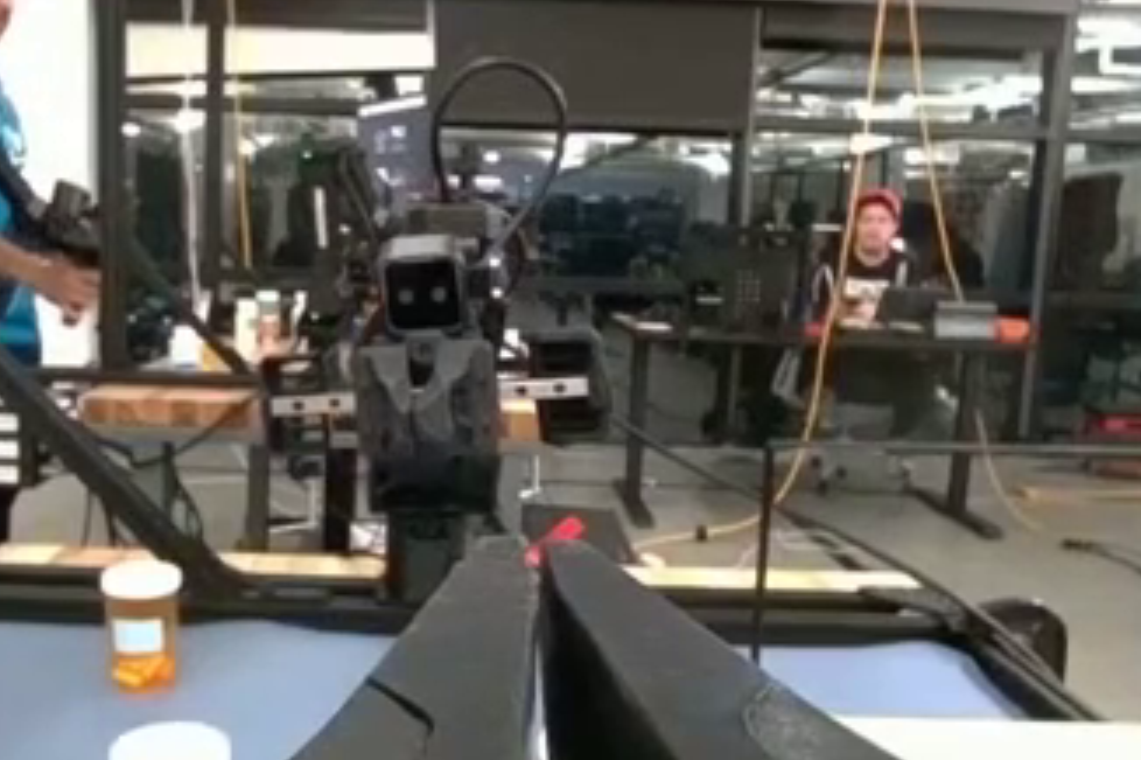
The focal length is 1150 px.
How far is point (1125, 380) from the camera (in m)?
4.558
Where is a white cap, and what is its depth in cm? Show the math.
Location: (169, 758)
Edge pixels: (110, 756), (229, 756)
Apparent size = 229 - 110 = 119 px
Physical size ≈ 4.6 cm
Distance = focal length · physical size / apparent size = 1150 · 4.6 / 119 = 44.5 cm
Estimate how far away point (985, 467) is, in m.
4.493
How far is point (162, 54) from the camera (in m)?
3.655
